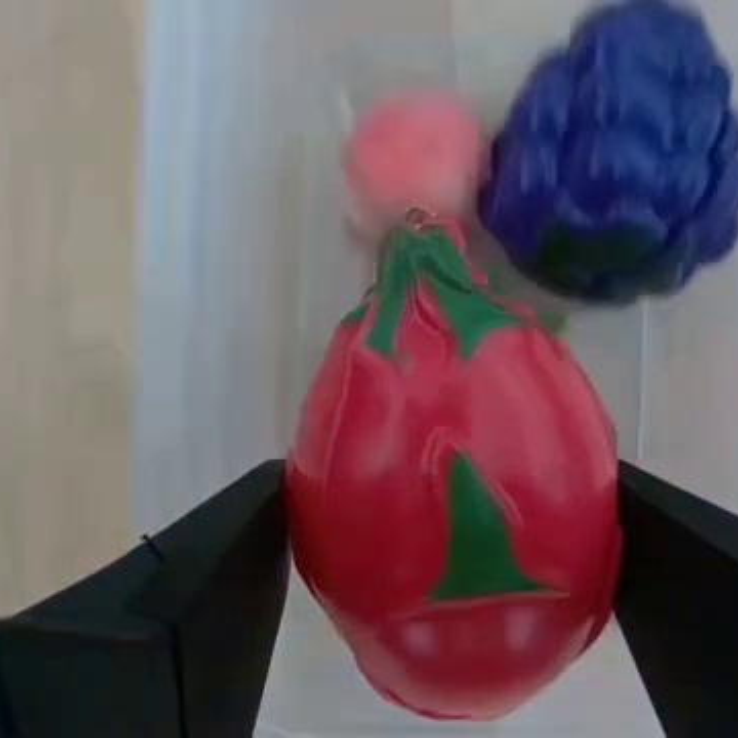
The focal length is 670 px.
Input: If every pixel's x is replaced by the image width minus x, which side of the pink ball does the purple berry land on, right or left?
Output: left
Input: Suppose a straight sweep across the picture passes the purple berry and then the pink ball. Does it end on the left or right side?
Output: left
